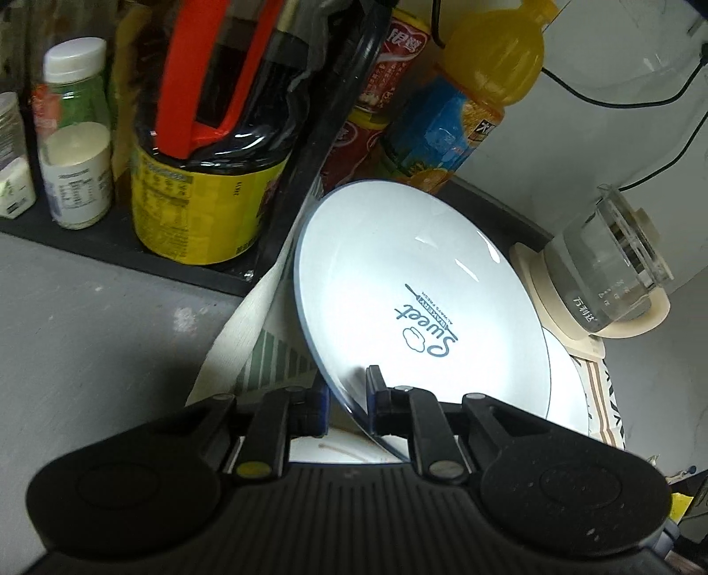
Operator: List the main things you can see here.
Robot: I can see a black gripper, white dishes, a large dark bottle with a red handle, small jars, cans, an orange drink bottle, a glass jug, cloths and black cables.
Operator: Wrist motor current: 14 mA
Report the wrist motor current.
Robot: 14 mA
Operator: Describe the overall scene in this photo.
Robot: A black gripper is reaching towards a tilted white dish on a cluttered kitchen counter. Bottles, jars and cans stand on a dark rack behind it, and a glass jug with a cream handle sits to the right.
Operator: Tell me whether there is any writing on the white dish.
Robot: Yes, there is blue writing on the white dish.
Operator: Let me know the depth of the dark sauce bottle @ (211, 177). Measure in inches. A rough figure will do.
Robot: 6 inches
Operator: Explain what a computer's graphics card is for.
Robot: A graphics card processes images and video so that they can be shown on a screen.
